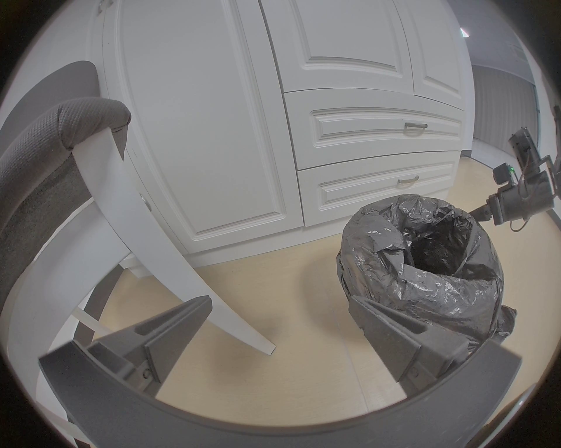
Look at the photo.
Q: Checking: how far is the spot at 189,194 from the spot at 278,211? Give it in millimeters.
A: Approx. 246 mm
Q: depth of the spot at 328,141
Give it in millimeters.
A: Approx. 331 mm
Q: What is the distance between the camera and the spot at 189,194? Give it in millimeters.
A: Approx. 354 mm
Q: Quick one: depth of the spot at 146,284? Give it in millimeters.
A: Approx. 494 mm
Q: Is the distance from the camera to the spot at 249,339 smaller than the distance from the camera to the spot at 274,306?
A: Yep
